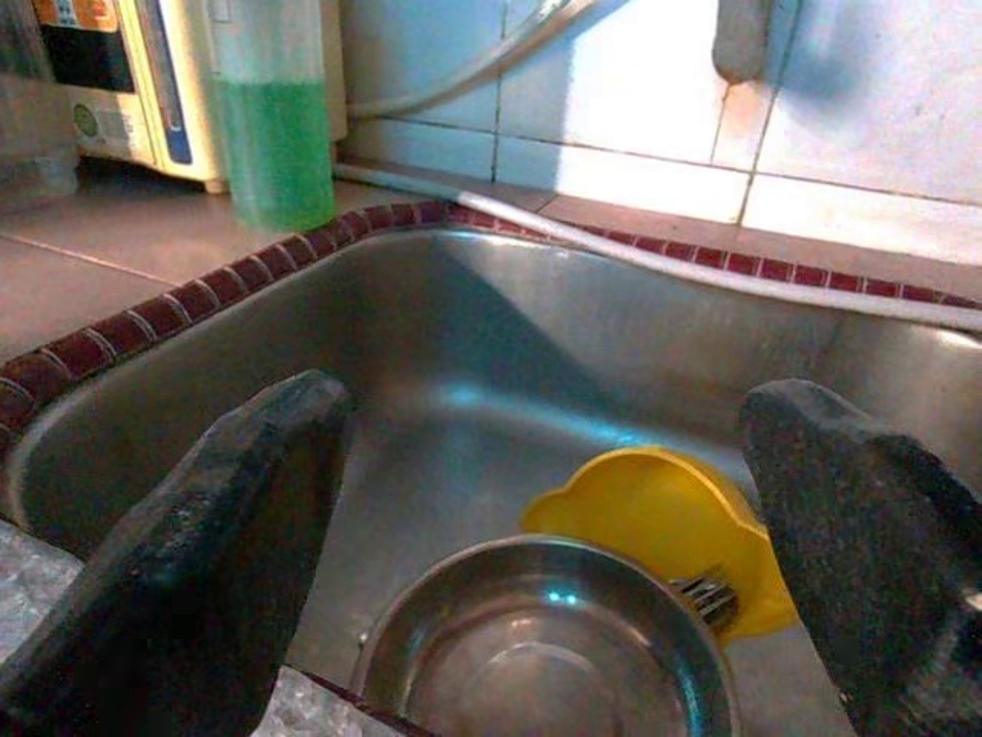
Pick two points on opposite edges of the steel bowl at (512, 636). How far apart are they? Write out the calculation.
Real span ≈ 16.6 cm
Edges: (369, 636), (712, 636)
Span in the image = 712 - 369 = 343 px
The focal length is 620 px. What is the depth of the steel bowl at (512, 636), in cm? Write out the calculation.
Distance = focal length · real span / span in the image = 620 · 16.6 / 343 = 30.0 cm
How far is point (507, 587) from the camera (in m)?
0.34
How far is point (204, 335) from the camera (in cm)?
29.8
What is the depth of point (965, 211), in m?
0.39
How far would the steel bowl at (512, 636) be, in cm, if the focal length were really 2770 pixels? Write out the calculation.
Distance = focal length · real span / span in the image = 2770 · 16.6 / 343 = 134.1 cm
